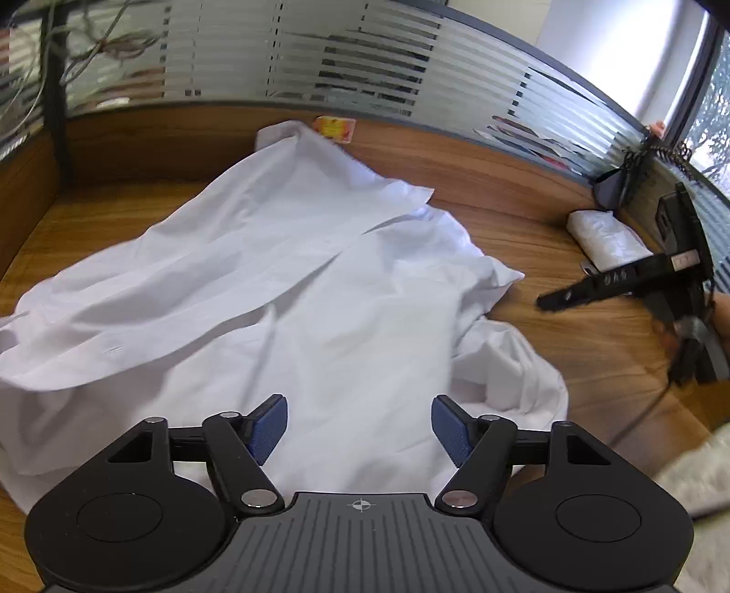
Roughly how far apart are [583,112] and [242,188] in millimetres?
617

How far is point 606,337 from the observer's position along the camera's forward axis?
0.44 meters

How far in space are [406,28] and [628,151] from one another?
0.56 m

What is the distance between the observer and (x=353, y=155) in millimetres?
495

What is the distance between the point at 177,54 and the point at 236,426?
19.12 inches

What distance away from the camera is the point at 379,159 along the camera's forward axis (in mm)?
509

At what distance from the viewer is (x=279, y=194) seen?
42.0cm

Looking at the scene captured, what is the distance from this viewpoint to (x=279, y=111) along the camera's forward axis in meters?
0.41

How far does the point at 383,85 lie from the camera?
42.2 centimetres

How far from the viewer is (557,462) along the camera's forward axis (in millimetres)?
62

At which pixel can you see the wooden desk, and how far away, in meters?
(546, 219), 0.658 meters

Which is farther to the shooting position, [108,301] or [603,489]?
[108,301]

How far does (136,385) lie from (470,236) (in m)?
0.49

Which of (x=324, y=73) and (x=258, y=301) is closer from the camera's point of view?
(x=258, y=301)

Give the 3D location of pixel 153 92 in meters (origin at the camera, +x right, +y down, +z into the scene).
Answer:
(-0.299, -0.306, 0.338)

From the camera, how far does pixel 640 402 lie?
1.196 ft

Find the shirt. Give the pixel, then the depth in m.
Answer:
(255, 291), 0.291 m

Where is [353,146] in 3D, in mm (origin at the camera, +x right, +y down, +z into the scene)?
(-17, -249, 484)
